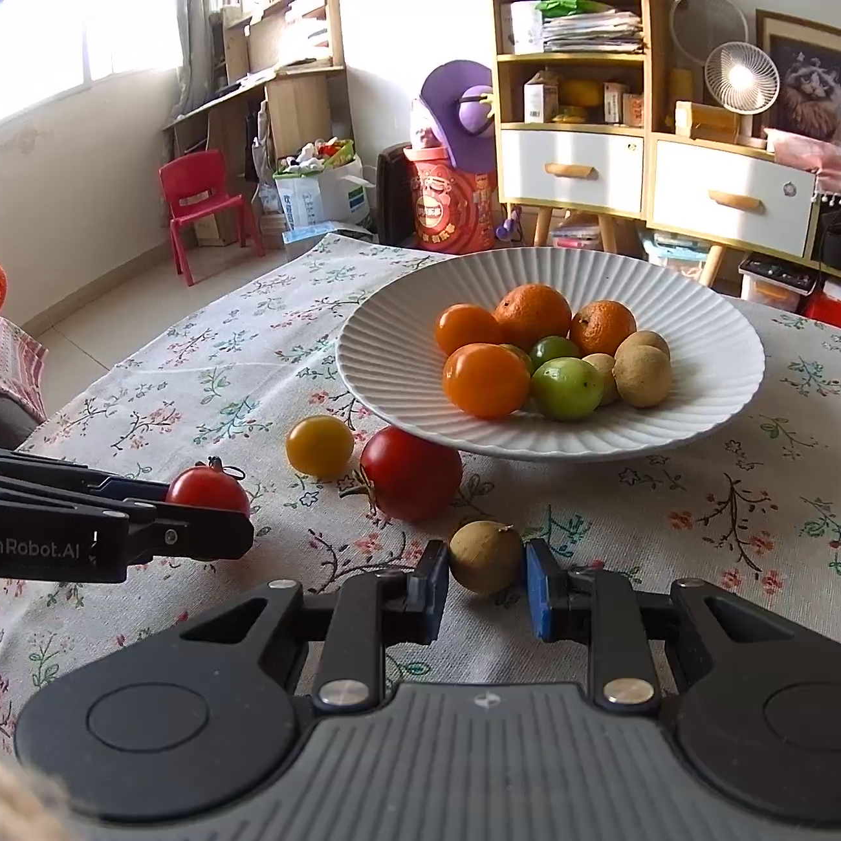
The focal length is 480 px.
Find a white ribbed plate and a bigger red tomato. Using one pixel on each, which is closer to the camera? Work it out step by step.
White ribbed plate: at (390, 357), depth ≈ 23.2 cm
Bigger red tomato: at (411, 474), depth ≈ 17.5 cm
Depths: 17.5 < 23.2
Closer: bigger red tomato
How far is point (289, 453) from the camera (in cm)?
20.7
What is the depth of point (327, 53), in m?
1.305
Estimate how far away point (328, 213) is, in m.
1.421
